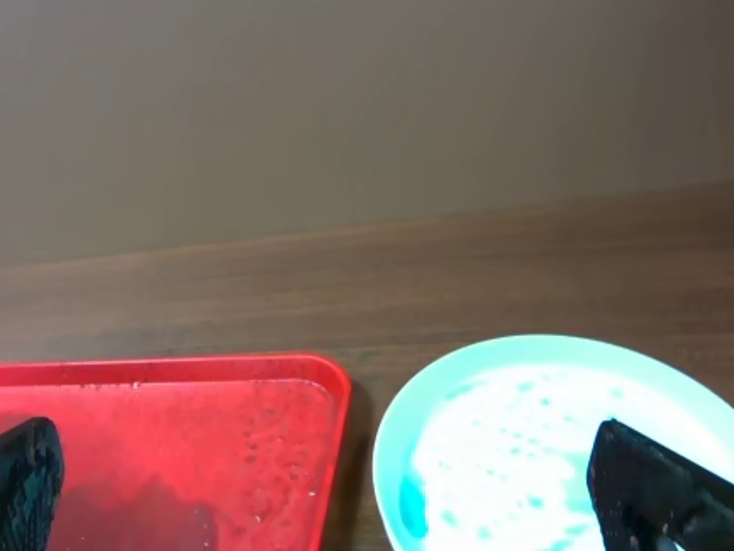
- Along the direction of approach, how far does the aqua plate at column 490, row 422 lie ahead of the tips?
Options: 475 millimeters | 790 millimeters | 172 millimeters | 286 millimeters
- 172 millimeters
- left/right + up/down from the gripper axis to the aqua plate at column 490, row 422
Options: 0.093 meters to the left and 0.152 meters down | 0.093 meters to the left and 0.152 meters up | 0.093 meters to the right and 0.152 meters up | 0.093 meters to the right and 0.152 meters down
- 0.093 meters to the right and 0.152 meters down
